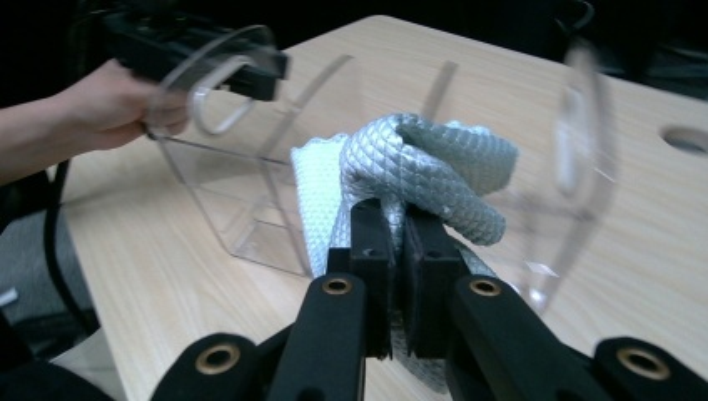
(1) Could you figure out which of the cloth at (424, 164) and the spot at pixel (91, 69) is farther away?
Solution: The spot at pixel (91, 69).
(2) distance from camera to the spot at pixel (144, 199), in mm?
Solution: 376 mm.
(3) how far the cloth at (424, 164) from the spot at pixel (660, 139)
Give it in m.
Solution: 0.410 m.
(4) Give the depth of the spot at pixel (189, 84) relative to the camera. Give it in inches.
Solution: 10.5 in.
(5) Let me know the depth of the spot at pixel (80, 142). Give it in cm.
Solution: 31.7 cm.
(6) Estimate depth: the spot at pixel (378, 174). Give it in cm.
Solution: 9.2 cm.
